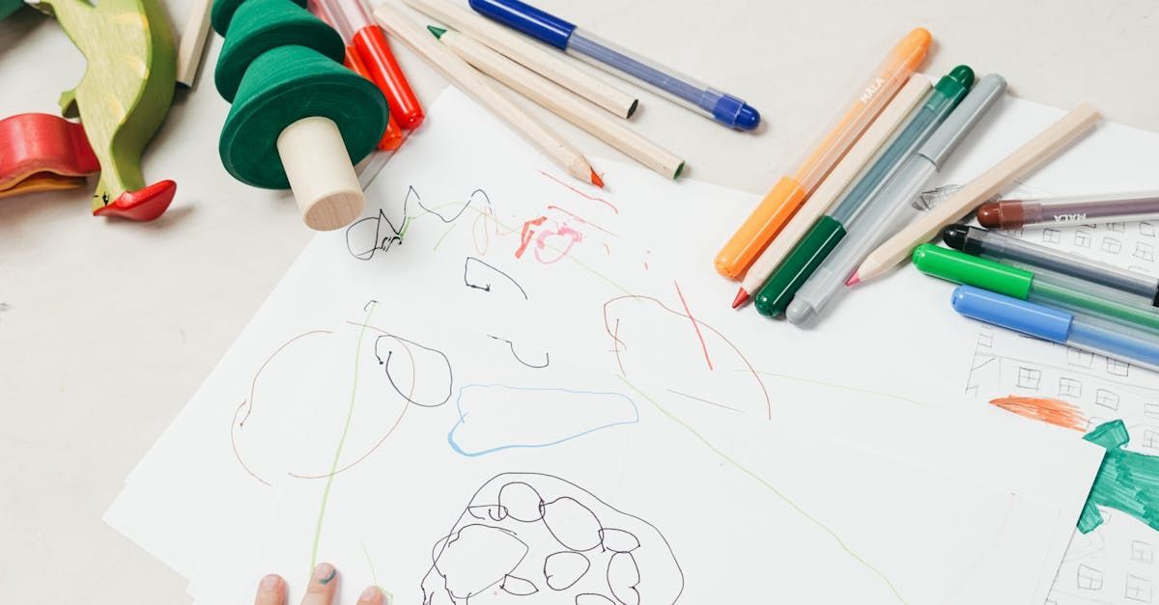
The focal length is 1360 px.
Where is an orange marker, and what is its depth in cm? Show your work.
Position in the image: (821, 157)
Edges: (720, 274), (927, 33)
Apparent span = √((927 - 720)² + (274 - 33)²) = 318 px
Real span ≈ 16.2 cm
Distance = focal length · real span / apparent span = 1360 · 16.2 / 318 = 69.3 cm
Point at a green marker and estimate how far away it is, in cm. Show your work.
Position in the image: (860, 195)
Edges: (760, 313), (969, 69)
Apparent span = √((969 - 760)² + (313 - 69)²) = 321 px
Real span ≈ 16.1 cm
Distance = focal length · real span / apparent span = 1360 · 16.1 / 321 = 68.2 cm
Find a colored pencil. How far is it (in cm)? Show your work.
Position in the image: (562, 103)
Edges: (430, 27), (678, 171)
Apparent span = √((678 - 430)² + (171 - 27)²) = 287 px
Real span ≈ 15.4 cm
Distance = focal length · real span / apparent span = 1360 · 15.4 / 287 = 73.0 cm
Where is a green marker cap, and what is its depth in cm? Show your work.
Position in the image: (973, 271)
Edges: (914, 254), (1030, 287)
Apparent span = √((1030 - 914)² + (287 - 254)²) = 121 px
Real span ≈ 5.8 cm
Distance = focal length · real span / apparent span = 1360 · 5.8 / 121 = 65.2 cm
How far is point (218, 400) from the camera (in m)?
0.68
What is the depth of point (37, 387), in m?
0.70
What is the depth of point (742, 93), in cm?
73.8
